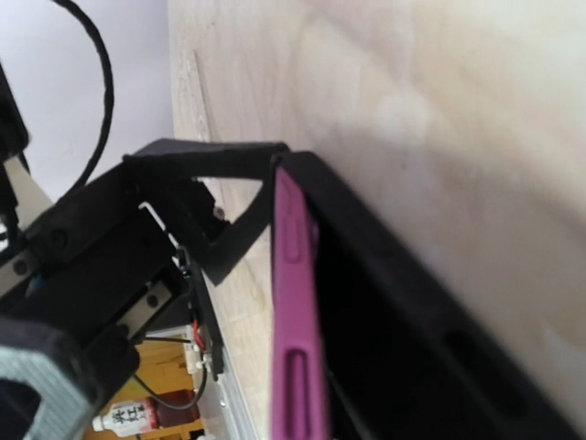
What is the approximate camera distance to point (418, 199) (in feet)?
0.311

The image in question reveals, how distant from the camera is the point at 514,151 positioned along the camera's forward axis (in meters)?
0.068

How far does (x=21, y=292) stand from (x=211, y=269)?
0.079 metres

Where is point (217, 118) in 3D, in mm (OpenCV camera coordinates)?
(-45, -65, 292)

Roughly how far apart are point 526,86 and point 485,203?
0.021 meters

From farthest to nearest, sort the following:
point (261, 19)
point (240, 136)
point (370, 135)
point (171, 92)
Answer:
point (171, 92) → point (240, 136) → point (261, 19) → point (370, 135)

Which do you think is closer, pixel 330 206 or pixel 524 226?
pixel 524 226

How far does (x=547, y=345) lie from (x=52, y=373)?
87mm

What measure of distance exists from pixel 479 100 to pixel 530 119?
0.038 ft

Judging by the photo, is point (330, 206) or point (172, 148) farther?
point (172, 148)

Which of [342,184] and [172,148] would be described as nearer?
[342,184]

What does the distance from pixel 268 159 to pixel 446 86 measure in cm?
8.2

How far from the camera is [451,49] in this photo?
77 mm

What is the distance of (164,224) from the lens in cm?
20.3

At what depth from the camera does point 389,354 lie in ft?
0.285

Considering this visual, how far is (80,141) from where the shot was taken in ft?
1.955

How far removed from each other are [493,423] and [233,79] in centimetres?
20.8

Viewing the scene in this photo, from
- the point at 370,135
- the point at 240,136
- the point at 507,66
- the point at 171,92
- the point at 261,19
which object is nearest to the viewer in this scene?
the point at 507,66

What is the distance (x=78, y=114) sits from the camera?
57.5 cm

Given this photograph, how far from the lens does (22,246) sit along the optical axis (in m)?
0.166

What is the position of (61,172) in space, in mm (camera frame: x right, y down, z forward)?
(-316, -66, 611)

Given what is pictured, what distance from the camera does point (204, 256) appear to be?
0.658 feet

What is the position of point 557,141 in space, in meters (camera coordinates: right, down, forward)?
(0.037, -0.011, 0.059)
